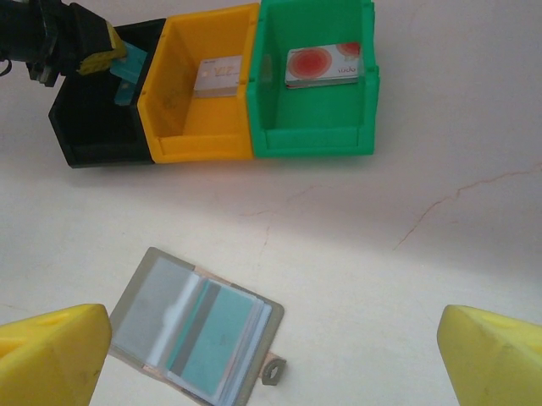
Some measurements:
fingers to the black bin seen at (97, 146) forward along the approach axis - 309 millimetres
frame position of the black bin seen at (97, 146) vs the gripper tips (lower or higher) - higher
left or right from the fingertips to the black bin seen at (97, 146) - left
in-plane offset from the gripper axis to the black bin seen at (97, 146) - left by 207 millimetres, down by 44 millimetres
